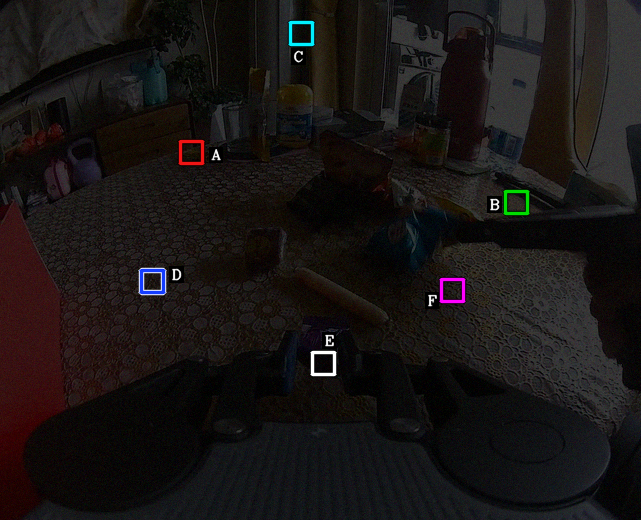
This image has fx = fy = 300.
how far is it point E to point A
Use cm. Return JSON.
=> {"answer_cm": 48.8}
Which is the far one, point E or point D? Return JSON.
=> {"answer": "point D"}
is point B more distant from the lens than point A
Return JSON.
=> {"answer": false}
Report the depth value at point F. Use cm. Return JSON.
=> {"answer_cm": 23.0}
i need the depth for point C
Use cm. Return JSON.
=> {"answer_cm": 123.1}
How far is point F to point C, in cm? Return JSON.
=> {"answer_cm": 161.3}
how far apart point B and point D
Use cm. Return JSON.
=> {"answer_cm": 47.7}
